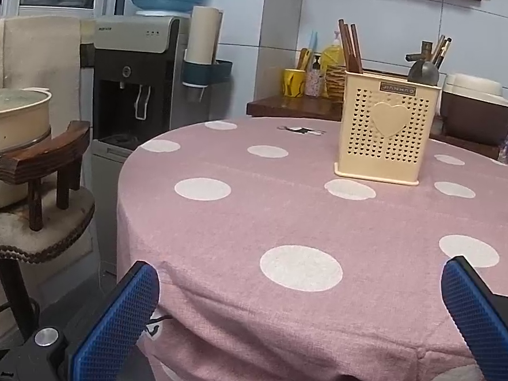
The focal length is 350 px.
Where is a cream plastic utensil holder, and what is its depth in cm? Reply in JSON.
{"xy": [386, 119], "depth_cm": 50.1}
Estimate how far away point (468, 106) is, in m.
0.91
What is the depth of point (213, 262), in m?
0.28
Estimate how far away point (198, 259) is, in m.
0.28
